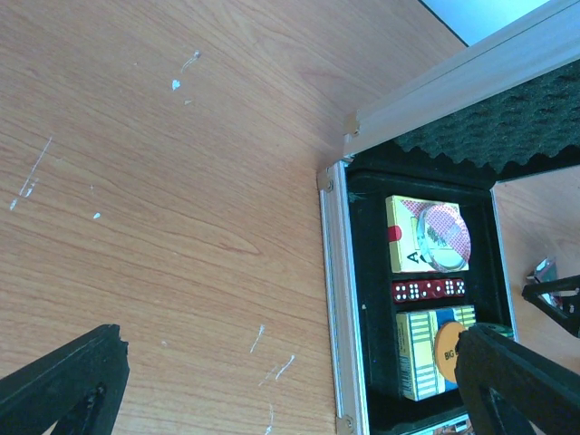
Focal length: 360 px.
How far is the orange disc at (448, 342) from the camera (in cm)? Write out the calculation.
True size ≈ 4.5 cm
Edges: (443, 376), (452, 321)
Apparent size = √((452 − 443)² + (376 − 321)²) = 56 px
Depth = focal length × true size / apparent size = 360 × 4.5 / 56 = 28.9 cm
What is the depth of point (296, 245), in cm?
27.6
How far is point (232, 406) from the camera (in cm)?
22.7
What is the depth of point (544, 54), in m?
0.15
